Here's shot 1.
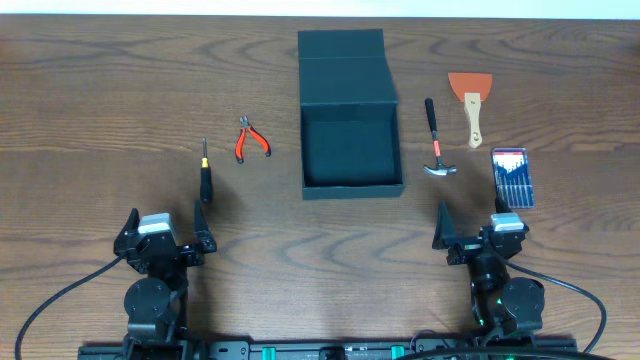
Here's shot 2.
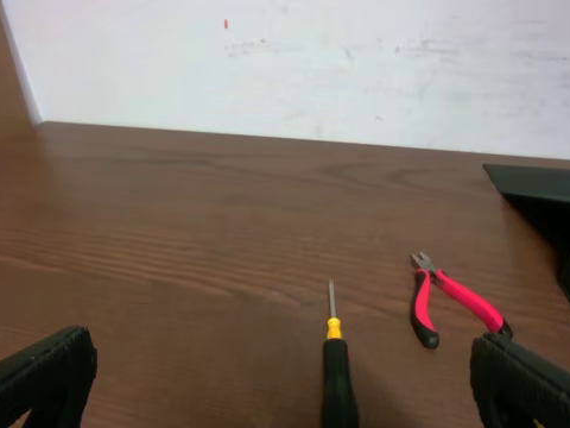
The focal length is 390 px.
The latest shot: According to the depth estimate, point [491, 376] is 8.7 centimeters from the camera.
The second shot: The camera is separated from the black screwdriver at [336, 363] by 26.8 centimeters.
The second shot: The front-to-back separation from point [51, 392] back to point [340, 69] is 47.9 centimeters.
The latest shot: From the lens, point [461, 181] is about 51.3 centimeters away.
